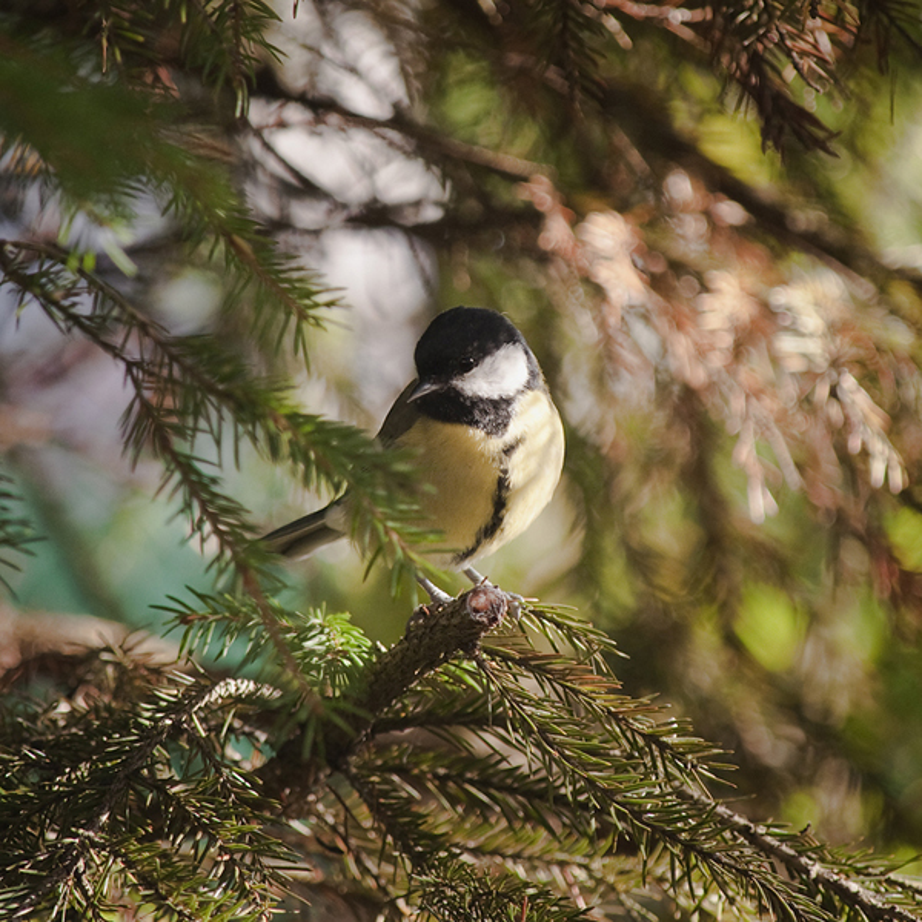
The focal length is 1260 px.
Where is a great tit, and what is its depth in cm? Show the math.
Pixel: (463, 443)
Endpoints: (303, 557), (527, 344)
Apparent span = √((527 − 303)² + (557 − 344)²) = 309 px
Real span ≈ 7.9 cm
Distance = focal length × real span / apparent span = 1260 × 7.9 / 309 = 32.2 cm
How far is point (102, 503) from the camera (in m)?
0.424
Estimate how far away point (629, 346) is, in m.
0.318
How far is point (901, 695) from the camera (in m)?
0.336
